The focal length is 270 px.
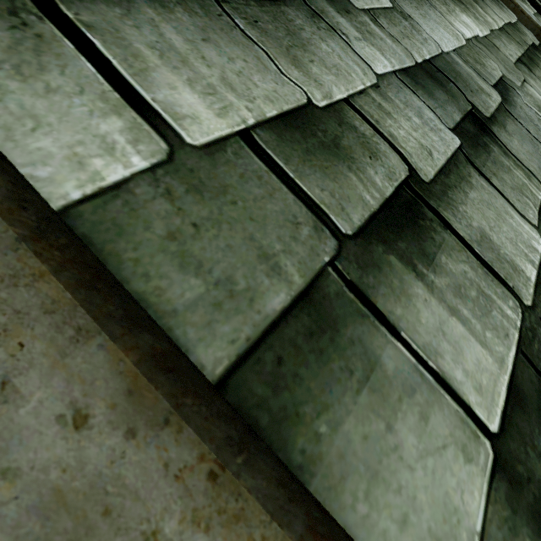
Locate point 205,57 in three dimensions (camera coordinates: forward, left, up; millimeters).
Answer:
(1031, 247, 814)

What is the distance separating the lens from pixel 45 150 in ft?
2.12

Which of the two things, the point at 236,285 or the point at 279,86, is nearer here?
the point at 236,285

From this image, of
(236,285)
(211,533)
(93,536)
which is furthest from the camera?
(236,285)

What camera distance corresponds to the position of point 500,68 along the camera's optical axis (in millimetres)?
3006

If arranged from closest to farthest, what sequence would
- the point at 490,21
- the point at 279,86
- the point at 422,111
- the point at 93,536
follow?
1. the point at 93,536
2. the point at 279,86
3. the point at 422,111
4. the point at 490,21

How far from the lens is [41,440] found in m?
0.36

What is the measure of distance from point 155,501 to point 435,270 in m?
1.14

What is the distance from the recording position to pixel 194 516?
395 millimetres

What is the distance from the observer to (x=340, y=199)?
1.01 metres

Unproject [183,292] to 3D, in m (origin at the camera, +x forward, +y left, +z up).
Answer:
(0.65, 0.21, -0.05)

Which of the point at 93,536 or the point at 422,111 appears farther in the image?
the point at 422,111

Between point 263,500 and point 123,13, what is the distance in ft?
4.80

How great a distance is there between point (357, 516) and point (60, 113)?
122 cm

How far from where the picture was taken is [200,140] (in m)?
0.85

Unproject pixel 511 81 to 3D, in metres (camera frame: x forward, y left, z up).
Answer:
(2.96, -2.64, 2.06)

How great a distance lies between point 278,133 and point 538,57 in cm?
615

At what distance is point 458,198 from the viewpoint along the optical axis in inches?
55.7

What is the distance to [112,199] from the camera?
669mm

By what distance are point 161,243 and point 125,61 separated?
65 cm

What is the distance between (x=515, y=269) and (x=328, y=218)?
3.64ft

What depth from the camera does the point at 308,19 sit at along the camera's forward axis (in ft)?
5.00

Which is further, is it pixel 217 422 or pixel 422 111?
pixel 422 111
